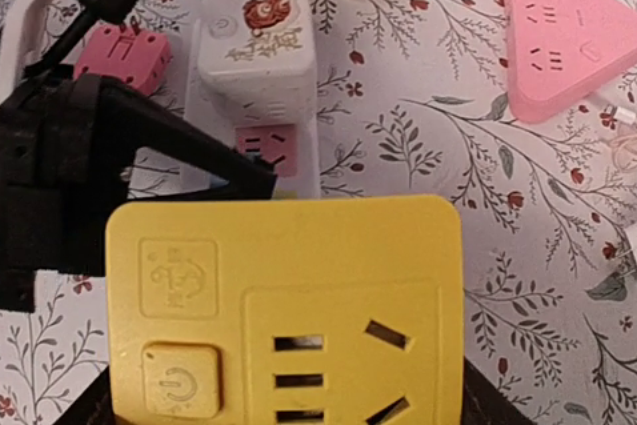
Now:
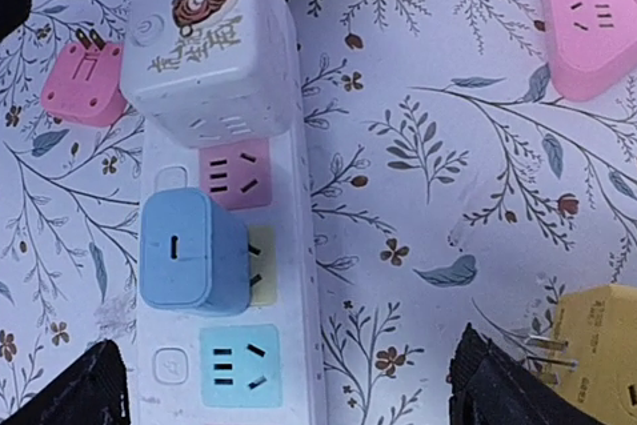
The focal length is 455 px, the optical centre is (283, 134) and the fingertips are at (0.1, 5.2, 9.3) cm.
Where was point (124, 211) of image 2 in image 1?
[152, 176]
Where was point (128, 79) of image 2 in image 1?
[205, 62]
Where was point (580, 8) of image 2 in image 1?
[537, 53]
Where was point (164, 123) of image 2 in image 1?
[224, 101]
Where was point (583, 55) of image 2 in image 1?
[535, 88]
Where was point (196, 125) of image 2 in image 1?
[248, 107]
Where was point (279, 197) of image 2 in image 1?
[303, 171]
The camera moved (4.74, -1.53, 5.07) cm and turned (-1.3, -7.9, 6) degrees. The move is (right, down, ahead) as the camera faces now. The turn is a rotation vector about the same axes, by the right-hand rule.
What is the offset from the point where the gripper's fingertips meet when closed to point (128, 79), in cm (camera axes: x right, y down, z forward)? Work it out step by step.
In image 1: (205, 62)
Lens distortion: small
Corrected for the turn = (205, 62) rotated by (1.3, 7.9, -6) degrees = (261, 58)
Parallax in x = 261 - 128 = 133 px
Pixels from centre = 261 - 283 = -22 px
Depth = (focal length * move right - pixels from centre * move ahead) / parallax = (455 * 4.74 - (-22) * 5.07) / 133 = (2156.7 - (-111.54)) / 133 = 2268.24 / 133 = 17.1 cm
Right of the camera: about -6.1 cm
Down from the camera: about -2.2 cm
From the fingertips = (right, down, depth) - fingertips = (-6.1, -2.2, 17.1) - (0.1, 5.2, 9.3) = (-6.2, -7.4, 7.8) cm
Between the fingers? no
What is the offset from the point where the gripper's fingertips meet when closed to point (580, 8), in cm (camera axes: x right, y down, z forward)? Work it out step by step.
In image 1: (537, 53)
Lens distortion: too large to triangulate
Depth: about 19.1 cm
Right of the camera: about 15.1 cm
Down from the camera: about -6.4 cm
From the fingertips = (right, down, depth) - fingertips = (15.1, -6.4, 19.1) - (0.1, 5.2, 9.3) = (15.0, -11.6, 9.8) cm
Between the fingers? no
